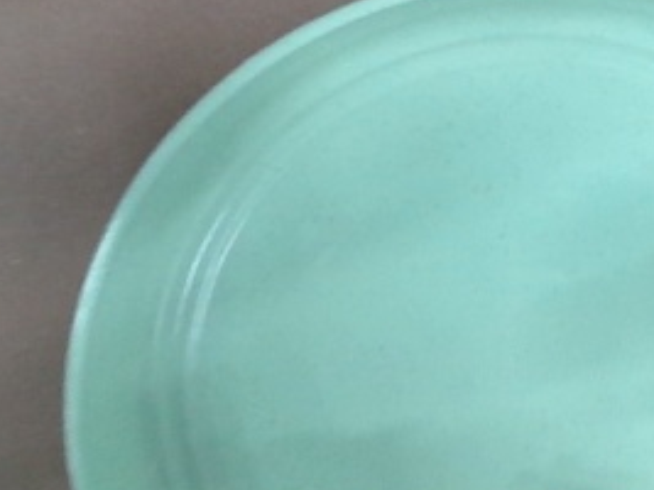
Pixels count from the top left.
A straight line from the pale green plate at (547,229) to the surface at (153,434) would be 99 millimeters long.
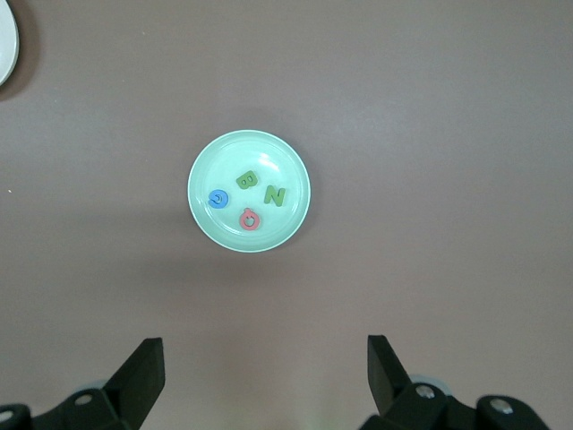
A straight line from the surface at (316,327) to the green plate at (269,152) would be 317 millimeters long.
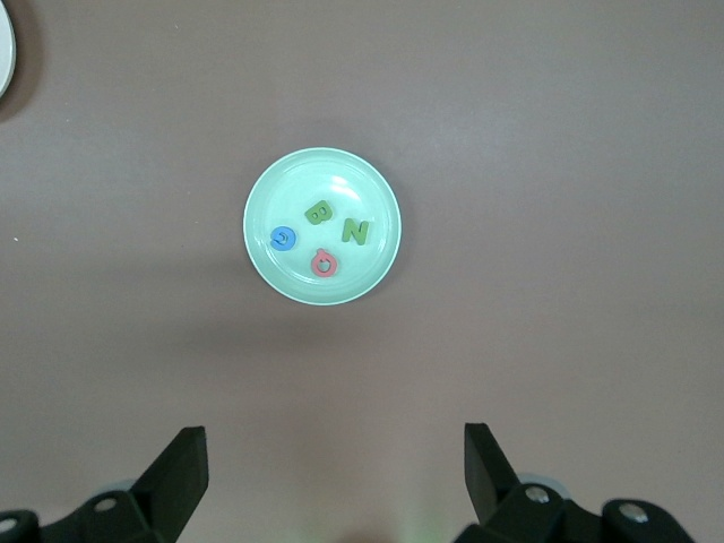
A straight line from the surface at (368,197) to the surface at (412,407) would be 300 millimeters long.
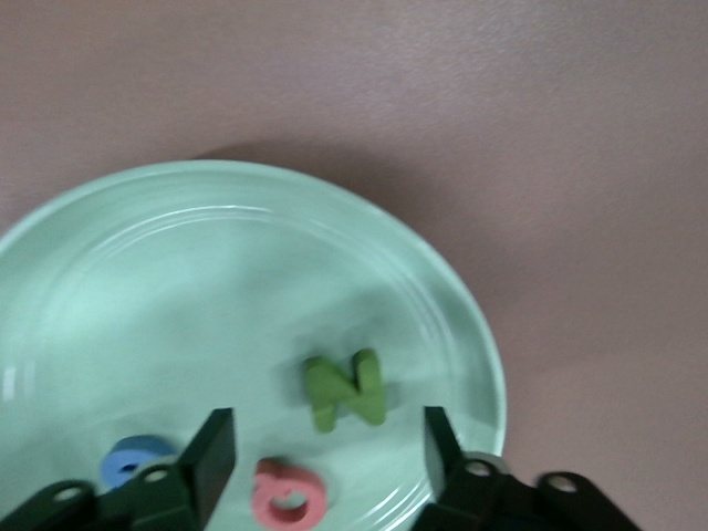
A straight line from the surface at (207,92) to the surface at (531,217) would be 124 millimeters long.
